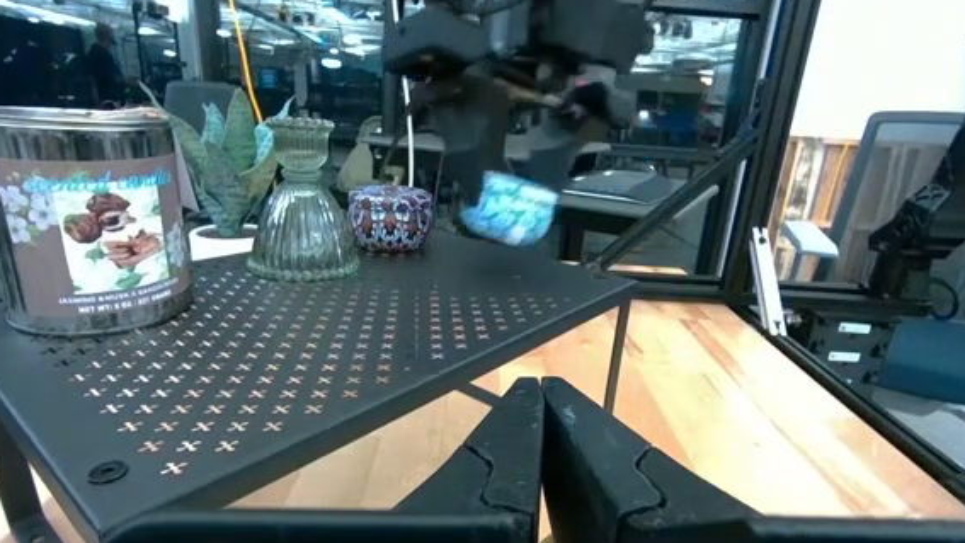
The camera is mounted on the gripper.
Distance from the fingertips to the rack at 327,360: 15 cm.
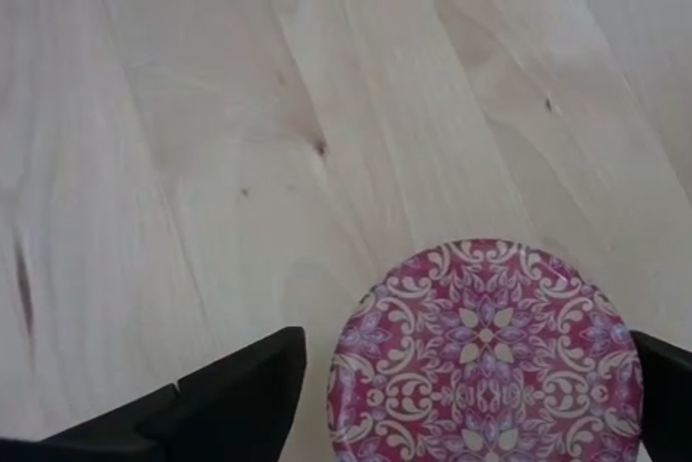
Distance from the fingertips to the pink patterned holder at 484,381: 2 cm.
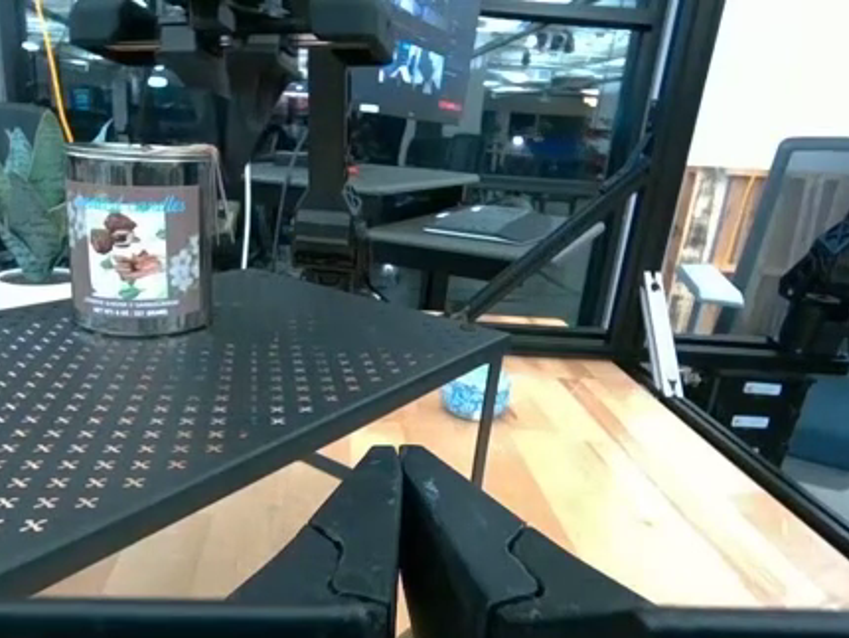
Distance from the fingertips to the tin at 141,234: 25 cm.
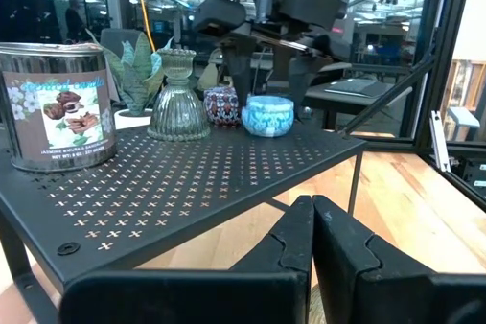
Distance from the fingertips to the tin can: 22 cm.
